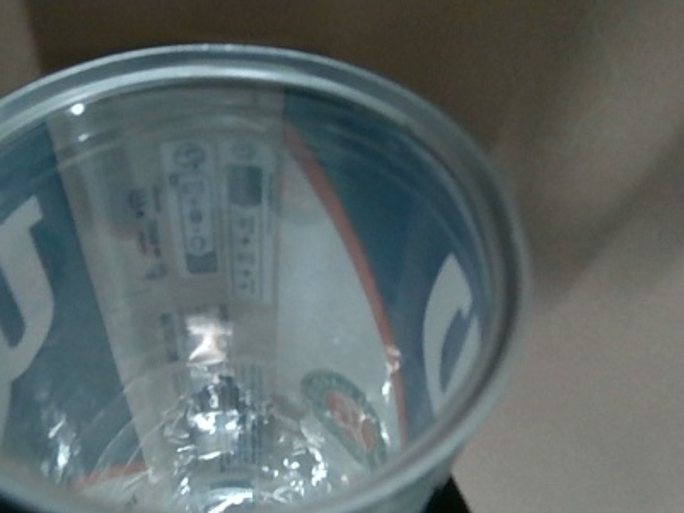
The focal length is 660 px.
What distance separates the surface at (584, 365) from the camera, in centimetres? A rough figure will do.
The surface at (584, 365) sits 16 centimetres from the camera.

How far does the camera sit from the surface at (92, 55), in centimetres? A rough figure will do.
The camera sees the surface at (92, 55) at a depth of 10 centimetres.

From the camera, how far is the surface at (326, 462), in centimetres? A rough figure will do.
The estimated depth of the surface at (326, 462) from the camera is 17 centimetres.

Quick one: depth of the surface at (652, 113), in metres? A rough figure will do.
Along the camera's viewing axis, the surface at (652, 113) is 0.11 metres out.

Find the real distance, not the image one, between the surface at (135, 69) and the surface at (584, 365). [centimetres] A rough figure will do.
Measured in 3D, the distance from the surface at (135, 69) to the surface at (584, 365) is 12 centimetres.

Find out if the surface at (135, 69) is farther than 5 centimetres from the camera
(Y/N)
Y

